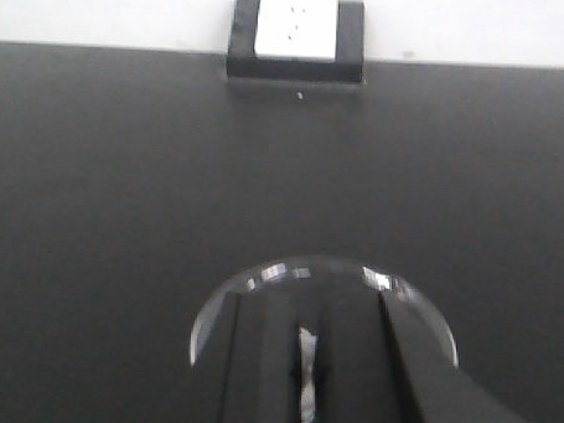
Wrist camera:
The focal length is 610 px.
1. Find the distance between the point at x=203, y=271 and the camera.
14.9 inches
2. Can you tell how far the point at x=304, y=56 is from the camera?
25.6 inches
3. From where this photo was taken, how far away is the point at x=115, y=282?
14.5 inches
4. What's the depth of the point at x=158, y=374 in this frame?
12.1 inches
